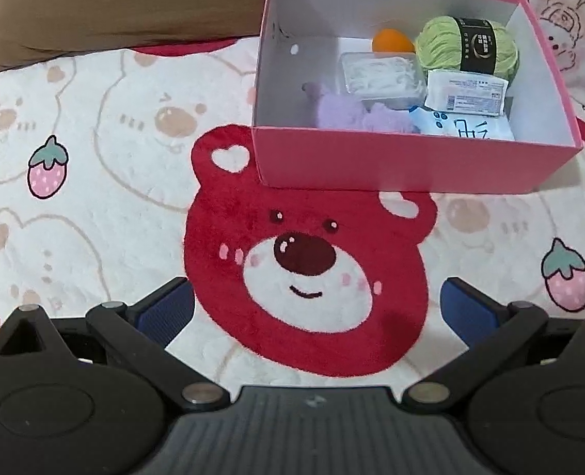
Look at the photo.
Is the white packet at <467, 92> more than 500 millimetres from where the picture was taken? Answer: no
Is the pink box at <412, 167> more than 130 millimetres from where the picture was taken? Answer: yes
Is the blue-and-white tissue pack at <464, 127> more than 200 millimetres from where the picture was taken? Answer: yes
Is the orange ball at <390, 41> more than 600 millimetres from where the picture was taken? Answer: no
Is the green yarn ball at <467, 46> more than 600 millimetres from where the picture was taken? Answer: no
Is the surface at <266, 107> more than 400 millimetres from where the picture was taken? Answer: no
